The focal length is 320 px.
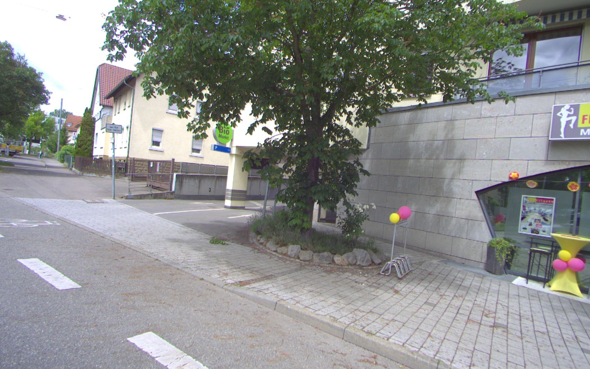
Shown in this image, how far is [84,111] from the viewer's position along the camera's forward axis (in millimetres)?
37423

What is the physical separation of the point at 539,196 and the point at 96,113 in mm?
48531

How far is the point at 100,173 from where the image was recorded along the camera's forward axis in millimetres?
24017

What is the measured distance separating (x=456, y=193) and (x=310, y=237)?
423 cm

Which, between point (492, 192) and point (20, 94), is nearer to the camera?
point (492, 192)

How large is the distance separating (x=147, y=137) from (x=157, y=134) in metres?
0.80

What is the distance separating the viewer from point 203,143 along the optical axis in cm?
2784

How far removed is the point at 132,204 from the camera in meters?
12.0

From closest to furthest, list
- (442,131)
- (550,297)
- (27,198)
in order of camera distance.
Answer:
(550,297), (442,131), (27,198)

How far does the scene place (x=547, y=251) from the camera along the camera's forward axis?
6.93 m

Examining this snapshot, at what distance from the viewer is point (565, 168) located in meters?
6.97

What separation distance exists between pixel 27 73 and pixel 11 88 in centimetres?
123

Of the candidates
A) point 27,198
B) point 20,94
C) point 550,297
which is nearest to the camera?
point 550,297

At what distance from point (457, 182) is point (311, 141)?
4.35 metres

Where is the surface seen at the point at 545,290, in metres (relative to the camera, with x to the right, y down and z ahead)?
(5.19, 2.13, 6.52)

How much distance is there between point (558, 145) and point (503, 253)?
8.53 feet

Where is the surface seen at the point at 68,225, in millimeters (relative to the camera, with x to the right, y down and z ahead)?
(-5419, 939, 7542)

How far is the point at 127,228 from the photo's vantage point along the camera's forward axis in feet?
26.6

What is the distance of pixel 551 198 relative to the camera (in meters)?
7.18

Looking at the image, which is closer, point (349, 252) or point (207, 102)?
point (349, 252)

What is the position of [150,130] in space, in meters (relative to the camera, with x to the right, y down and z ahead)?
(-11.40, -4.12, 25.12)

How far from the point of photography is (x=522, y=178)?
7505mm

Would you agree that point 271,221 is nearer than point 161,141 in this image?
Yes
